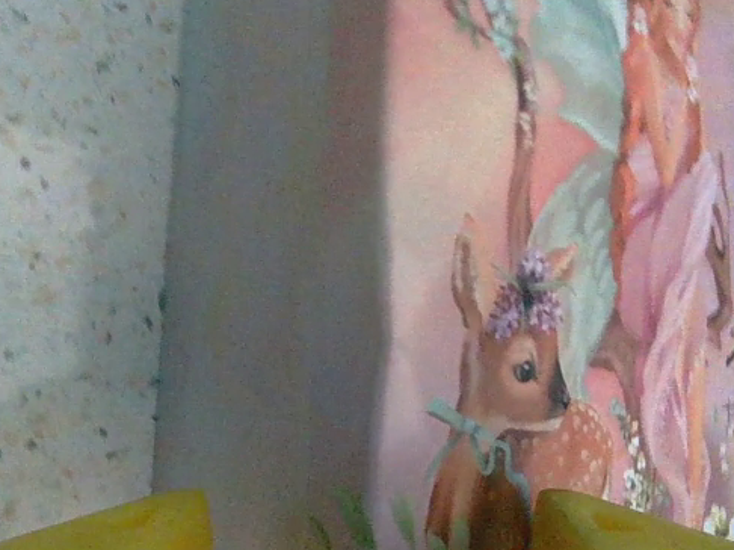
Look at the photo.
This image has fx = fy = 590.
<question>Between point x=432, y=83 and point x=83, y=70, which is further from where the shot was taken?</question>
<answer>Point x=83, y=70.</answer>
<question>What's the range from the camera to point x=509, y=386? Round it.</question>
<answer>Roughly 9 cm.</answer>
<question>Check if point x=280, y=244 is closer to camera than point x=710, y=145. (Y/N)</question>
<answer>Y.</answer>
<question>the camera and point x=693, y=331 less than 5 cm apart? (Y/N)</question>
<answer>N.</answer>
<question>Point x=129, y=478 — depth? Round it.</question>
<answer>Roughly 13 cm.</answer>
